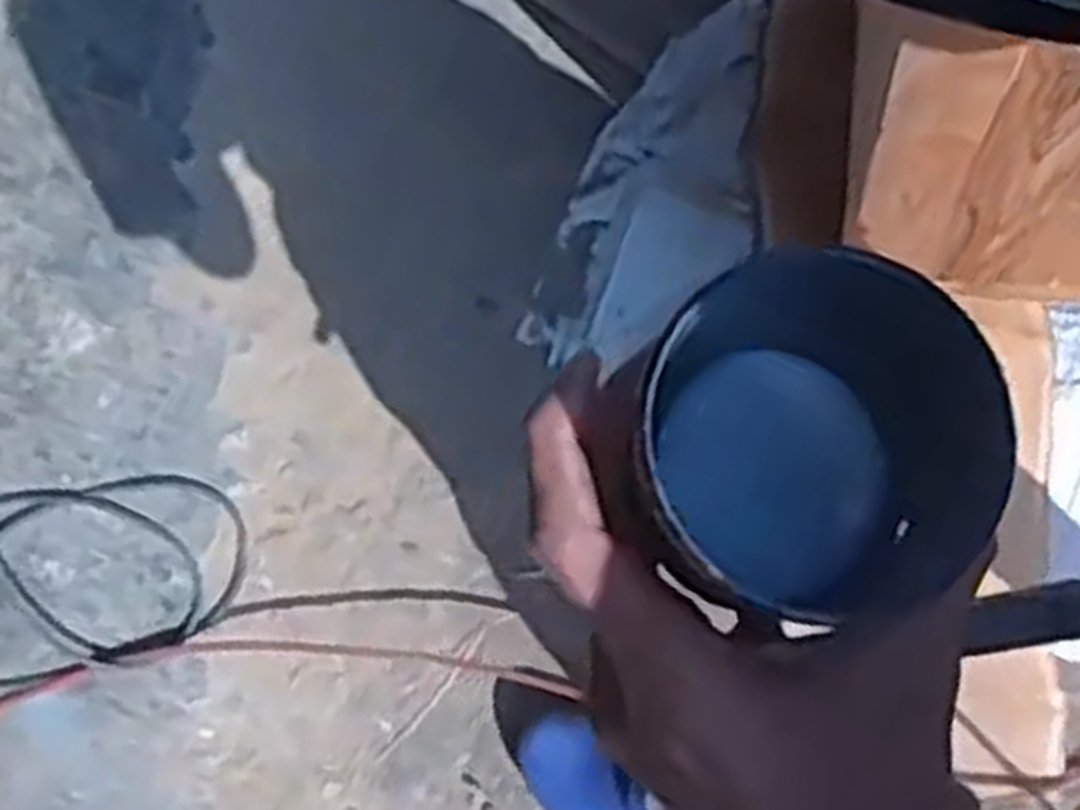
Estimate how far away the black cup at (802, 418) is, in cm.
35.3
